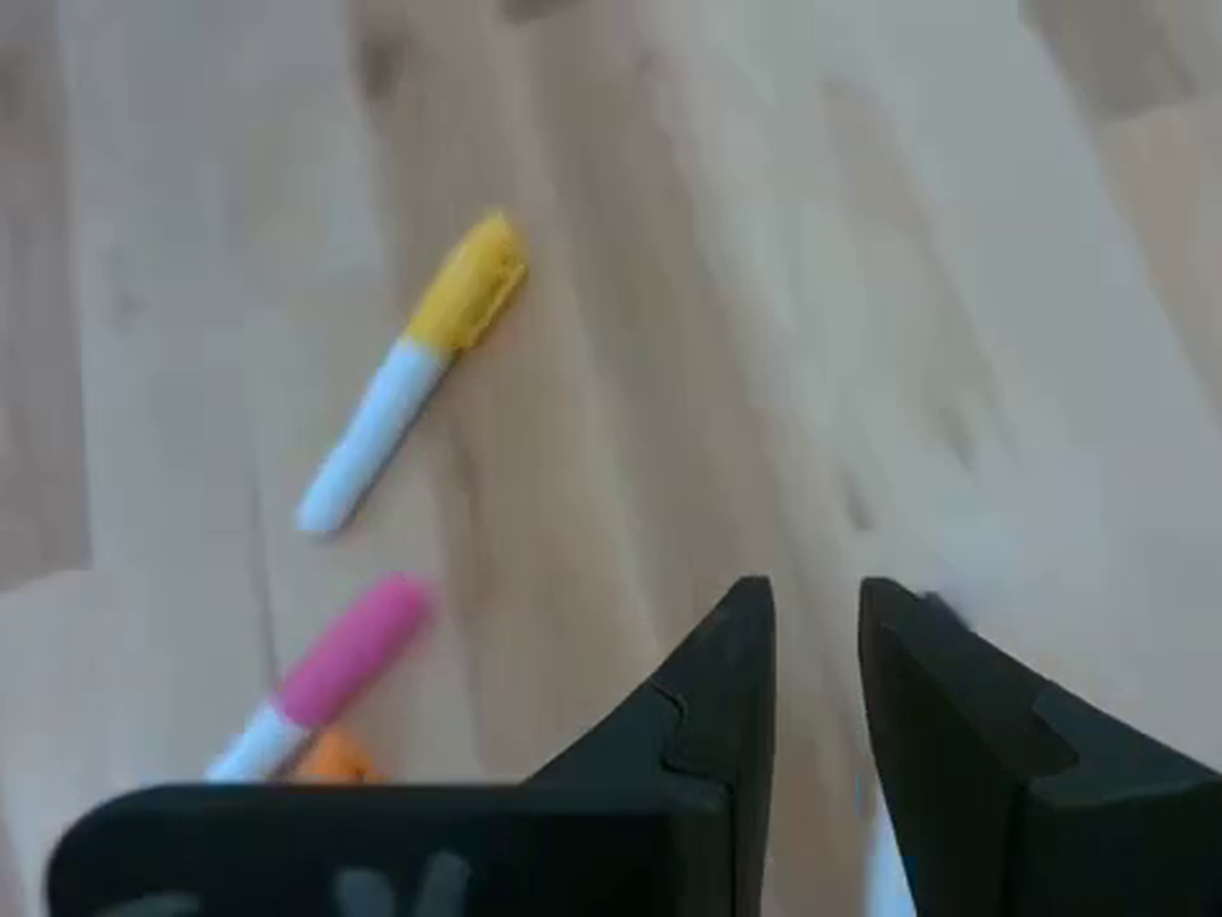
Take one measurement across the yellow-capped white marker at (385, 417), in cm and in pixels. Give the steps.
Physical span: about 8.6 cm
Edges: (310, 530), (511, 230)
Apparent span = sqrt((511 - 310)^2 + (530 - 230)^2) = 361 px
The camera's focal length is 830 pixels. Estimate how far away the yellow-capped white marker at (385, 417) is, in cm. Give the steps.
Distance from the camera = focal length * physical span / apparent span = 830 * 8.6 / 361 = 19.8 cm
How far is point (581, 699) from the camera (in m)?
0.181
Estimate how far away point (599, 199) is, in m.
0.211
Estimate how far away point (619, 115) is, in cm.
21.7
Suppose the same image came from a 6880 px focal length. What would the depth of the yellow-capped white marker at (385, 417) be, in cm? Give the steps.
Distance from the camera = focal length * physical span / apparent span = 6880 * 8.6 / 361 = 163.9 cm
